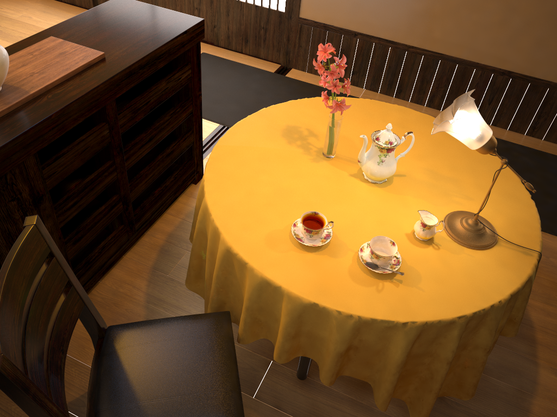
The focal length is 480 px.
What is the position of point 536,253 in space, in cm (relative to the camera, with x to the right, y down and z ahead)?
(90, 21, 169)

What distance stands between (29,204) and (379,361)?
1.30 meters

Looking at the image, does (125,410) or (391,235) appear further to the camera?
(391,235)

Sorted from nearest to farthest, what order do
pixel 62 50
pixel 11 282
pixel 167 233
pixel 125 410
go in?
pixel 11 282 → pixel 125 410 → pixel 62 50 → pixel 167 233

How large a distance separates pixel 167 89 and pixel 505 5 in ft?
7.64

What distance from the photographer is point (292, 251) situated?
160 cm

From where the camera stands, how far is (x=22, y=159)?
1.54m

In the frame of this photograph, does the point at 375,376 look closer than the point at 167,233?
Yes

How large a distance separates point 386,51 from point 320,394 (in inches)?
103

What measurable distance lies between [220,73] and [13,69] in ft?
7.43

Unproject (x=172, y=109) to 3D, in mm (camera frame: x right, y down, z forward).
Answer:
(-522, -416, 2365)

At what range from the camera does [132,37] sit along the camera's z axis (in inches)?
81.7

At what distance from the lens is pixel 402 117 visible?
2306mm

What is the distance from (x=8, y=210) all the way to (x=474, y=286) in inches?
60.6

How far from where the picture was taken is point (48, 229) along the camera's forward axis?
1791mm

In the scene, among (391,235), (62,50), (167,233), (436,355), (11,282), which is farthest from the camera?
(167,233)

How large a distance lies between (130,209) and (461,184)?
58.2 inches

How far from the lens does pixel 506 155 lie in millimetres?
3366

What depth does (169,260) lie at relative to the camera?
95.2 inches

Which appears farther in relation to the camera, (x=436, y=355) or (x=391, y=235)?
(x=391, y=235)

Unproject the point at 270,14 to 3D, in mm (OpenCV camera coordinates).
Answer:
(-64, -1457, 3892)

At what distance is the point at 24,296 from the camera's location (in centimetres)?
119

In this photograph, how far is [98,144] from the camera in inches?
74.8
